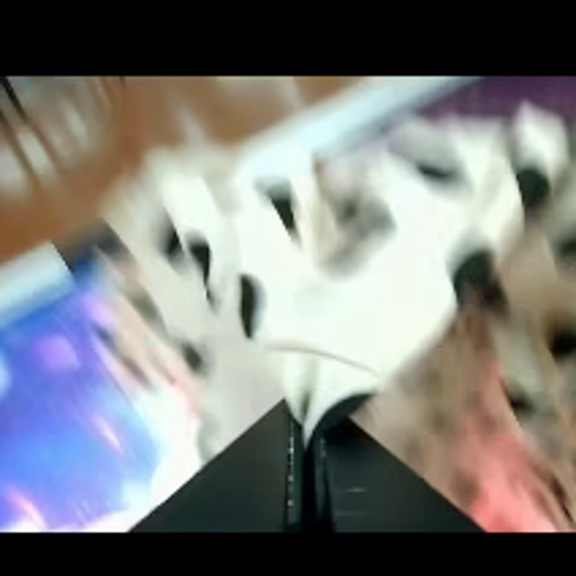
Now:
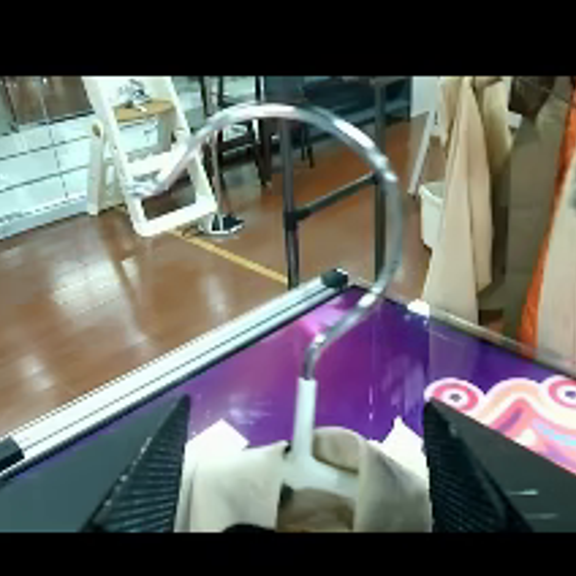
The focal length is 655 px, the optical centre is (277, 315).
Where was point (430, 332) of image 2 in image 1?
out of view
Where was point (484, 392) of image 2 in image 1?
out of view
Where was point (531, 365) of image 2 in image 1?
out of view
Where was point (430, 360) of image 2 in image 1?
out of view
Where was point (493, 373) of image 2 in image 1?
out of view
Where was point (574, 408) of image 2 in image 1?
out of view
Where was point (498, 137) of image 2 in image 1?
out of view
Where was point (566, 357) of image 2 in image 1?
out of view
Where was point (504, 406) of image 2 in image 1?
out of view
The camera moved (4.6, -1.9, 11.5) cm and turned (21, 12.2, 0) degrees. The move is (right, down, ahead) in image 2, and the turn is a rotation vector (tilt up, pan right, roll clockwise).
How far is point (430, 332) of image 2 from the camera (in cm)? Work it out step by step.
Match in image 1: out of view, so can't triangulate
Estimated depth ≈ 113.2 cm
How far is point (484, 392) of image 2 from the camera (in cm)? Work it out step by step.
Match in image 1: out of view, so can't triangulate
Estimated depth ≈ 97.8 cm
